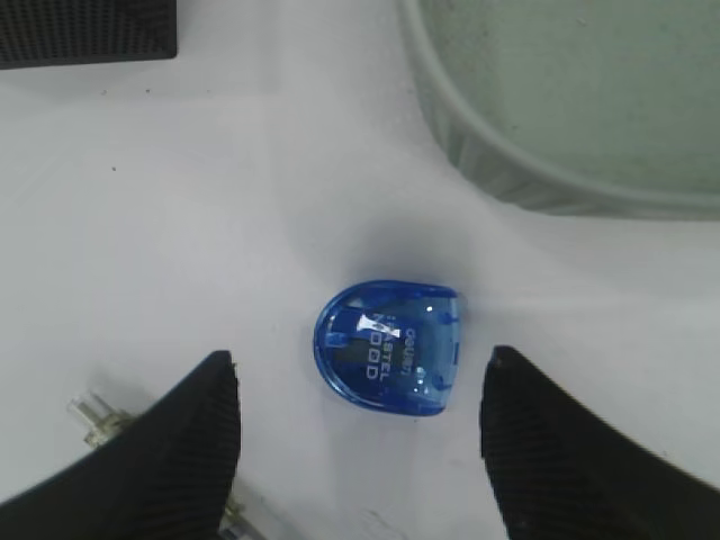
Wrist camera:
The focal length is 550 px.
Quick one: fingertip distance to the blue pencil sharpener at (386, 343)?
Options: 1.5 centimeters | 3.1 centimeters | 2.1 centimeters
3.1 centimeters
